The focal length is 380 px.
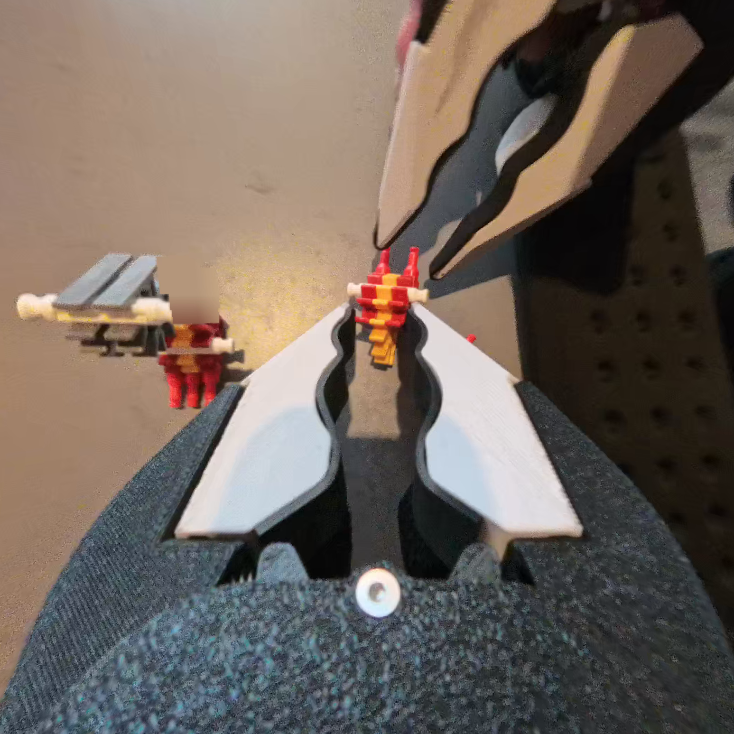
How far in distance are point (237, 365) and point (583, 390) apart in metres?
0.146

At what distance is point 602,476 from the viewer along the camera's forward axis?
2.77 inches

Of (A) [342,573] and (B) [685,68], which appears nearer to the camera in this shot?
(B) [685,68]

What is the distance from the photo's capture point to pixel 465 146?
184 mm

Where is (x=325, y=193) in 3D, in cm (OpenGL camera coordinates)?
(-1.8, 8.0, -17.3)

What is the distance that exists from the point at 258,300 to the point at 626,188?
0.179 m

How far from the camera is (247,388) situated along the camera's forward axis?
3.74 inches

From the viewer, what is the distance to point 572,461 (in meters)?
0.073

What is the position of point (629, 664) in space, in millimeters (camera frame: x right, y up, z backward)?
(31, -35, -45)

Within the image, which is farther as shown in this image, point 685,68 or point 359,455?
point 359,455

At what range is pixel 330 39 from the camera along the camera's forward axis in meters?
0.180

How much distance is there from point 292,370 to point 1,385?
5.01 inches

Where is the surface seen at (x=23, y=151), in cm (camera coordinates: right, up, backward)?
(-13.9, 8.9, -15.9)

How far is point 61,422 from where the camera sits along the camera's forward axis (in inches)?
5.98

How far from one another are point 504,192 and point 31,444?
0.195 metres

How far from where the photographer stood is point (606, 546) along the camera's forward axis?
60 mm

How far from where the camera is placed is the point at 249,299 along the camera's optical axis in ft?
0.541

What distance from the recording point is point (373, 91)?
180 mm

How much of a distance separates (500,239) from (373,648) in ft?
0.433

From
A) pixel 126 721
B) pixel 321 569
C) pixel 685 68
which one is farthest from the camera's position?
pixel 321 569

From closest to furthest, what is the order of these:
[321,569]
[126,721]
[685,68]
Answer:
1. [126,721]
2. [685,68]
3. [321,569]

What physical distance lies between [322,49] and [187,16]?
0.204 ft
